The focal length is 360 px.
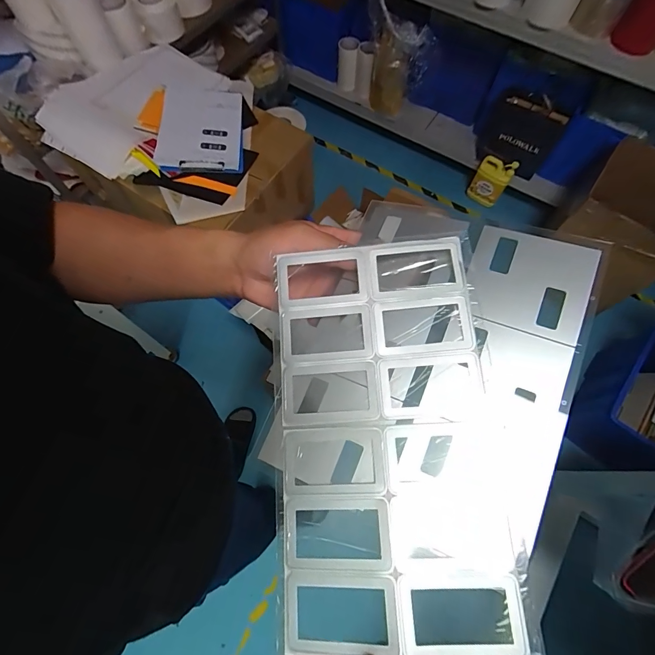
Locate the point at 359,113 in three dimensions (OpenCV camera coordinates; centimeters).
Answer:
(16.2, -109.9, 183.8)

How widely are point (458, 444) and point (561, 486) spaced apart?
1164mm

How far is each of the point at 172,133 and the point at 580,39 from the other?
1.35 meters

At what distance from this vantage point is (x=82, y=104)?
1034 mm

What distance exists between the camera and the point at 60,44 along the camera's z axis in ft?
3.35

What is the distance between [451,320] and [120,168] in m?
1.05

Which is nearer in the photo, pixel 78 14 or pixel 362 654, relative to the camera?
pixel 362 654

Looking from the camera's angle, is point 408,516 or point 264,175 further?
point 264,175

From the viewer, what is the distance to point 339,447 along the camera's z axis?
8.98 inches

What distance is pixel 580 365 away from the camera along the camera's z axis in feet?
4.82

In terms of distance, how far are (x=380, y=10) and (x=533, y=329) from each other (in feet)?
5.72

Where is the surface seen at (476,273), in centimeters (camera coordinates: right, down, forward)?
(10.2, -3.7, 24.5)

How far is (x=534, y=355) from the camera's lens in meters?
0.22

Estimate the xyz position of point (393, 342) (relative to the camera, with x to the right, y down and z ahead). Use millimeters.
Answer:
(45, 10, 240)

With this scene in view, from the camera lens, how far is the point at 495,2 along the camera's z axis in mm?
1311

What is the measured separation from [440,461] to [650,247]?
135.7 centimetres

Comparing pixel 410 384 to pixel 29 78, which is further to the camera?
pixel 29 78

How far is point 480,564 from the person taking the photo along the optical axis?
19.8cm

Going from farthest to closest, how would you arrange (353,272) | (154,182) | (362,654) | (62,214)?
(154,182) > (62,214) > (353,272) > (362,654)

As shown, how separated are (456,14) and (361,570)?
1.70m

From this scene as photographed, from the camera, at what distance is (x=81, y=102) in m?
1.04

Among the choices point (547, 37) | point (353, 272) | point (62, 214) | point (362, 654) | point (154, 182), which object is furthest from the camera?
point (547, 37)

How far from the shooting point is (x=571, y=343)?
0.725 feet
